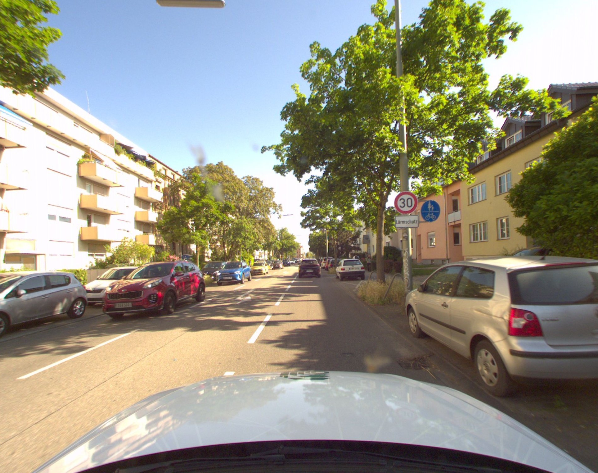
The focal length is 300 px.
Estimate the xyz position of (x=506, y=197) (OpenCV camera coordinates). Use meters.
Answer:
(5.76, -1.05, 8.39)

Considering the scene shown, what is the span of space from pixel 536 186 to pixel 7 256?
27803 mm

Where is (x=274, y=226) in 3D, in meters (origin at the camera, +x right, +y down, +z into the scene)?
(-3.77, -1.48, 46.59)

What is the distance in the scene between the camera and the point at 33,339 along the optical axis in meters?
6.51

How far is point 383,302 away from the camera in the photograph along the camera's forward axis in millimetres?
9323

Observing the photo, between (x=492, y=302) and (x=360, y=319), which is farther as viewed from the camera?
(x=360, y=319)

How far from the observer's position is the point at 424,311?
16.1 feet

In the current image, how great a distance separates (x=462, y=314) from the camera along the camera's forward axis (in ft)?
12.3

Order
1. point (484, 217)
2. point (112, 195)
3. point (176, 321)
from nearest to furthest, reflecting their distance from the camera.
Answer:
point (176, 321) < point (484, 217) < point (112, 195)

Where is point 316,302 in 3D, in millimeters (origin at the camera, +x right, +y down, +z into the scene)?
(586, 2251, 10145)

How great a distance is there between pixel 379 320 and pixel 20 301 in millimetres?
8867

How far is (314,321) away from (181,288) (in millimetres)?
5139

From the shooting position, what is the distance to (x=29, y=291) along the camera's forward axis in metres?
7.66

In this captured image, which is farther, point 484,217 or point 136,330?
point 484,217

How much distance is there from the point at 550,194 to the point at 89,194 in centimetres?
3228

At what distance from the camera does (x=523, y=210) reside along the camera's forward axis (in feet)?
27.4

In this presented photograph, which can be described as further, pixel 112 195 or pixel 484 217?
pixel 112 195

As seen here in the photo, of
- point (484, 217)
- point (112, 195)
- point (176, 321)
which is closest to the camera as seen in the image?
point (176, 321)

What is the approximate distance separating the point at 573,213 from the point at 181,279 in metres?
10.4

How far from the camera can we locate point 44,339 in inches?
251

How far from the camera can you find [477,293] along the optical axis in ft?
11.6

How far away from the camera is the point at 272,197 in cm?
4556

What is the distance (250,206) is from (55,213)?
21.4 m
